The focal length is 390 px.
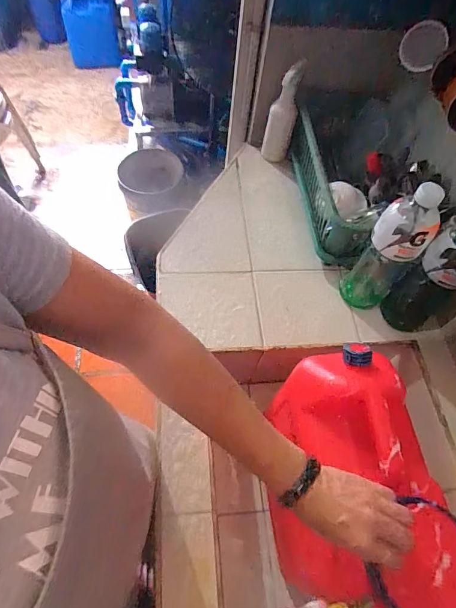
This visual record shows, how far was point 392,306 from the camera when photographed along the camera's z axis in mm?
800

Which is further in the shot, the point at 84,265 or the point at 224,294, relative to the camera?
the point at 224,294

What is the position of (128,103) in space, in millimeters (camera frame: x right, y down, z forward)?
(-446, -906, 1721)

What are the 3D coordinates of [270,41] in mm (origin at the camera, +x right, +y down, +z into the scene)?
(100, -630, 915)

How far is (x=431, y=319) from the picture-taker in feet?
2.536

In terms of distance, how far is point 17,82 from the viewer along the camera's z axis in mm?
2206

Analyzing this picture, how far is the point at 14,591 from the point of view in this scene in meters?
0.219

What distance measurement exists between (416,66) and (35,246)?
32.14 inches

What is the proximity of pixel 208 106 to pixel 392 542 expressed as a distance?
1662mm

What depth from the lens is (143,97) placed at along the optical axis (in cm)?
174.7

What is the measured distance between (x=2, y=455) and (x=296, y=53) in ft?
3.259

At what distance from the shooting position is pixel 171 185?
1.768 metres

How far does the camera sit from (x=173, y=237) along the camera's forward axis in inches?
34.86

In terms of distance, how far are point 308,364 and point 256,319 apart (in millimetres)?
228

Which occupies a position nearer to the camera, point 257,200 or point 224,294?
point 224,294

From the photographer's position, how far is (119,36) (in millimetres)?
1943

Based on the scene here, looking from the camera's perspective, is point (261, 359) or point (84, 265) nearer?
point (84, 265)

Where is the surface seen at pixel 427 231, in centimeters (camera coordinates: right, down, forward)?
(32.1, -11.8, 63.3)

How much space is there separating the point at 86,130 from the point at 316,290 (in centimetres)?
190.5

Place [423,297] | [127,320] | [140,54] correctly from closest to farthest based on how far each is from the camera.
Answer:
[127,320] → [423,297] → [140,54]

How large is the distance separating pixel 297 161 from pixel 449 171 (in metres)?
0.352

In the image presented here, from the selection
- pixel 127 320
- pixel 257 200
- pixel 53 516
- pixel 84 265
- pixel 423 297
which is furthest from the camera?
pixel 257 200

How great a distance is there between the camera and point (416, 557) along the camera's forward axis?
433 millimetres
